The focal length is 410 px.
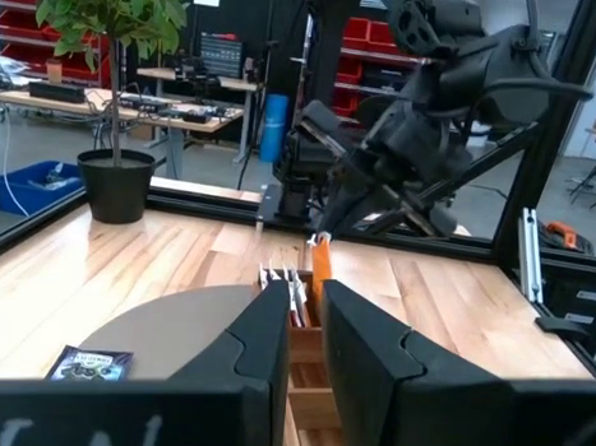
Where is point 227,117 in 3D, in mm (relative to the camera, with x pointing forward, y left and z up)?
(2133, 369, 547)

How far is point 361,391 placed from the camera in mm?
76

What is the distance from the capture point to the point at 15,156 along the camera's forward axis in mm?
2988

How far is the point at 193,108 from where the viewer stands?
2196 mm

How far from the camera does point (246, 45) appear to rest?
3.820m

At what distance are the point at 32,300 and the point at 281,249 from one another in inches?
13.64

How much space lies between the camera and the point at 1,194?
7.788 ft

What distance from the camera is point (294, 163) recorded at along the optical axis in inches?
25.93

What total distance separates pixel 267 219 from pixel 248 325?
0.632 meters

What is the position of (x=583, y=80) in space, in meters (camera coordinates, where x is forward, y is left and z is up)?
(0.611, -0.402, 0.201)

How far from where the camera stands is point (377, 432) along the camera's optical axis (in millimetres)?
69

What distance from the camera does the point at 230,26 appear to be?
3930 mm

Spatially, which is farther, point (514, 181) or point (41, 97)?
point (41, 97)

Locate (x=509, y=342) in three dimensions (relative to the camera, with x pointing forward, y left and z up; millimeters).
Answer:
(514, -255, -145)

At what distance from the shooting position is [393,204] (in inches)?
15.43

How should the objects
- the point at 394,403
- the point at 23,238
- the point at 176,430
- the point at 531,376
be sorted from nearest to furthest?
the point at 176,430 → the point at 394,403 → the point at 531,376 → the point at 23,238

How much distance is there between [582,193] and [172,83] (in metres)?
4.197

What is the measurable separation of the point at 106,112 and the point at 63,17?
146.1 centimetres

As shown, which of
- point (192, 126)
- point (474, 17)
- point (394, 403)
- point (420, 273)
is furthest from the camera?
point (192, 126)

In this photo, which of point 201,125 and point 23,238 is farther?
point 201,125

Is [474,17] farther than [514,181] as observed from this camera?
No

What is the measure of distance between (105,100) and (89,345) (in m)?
2.000
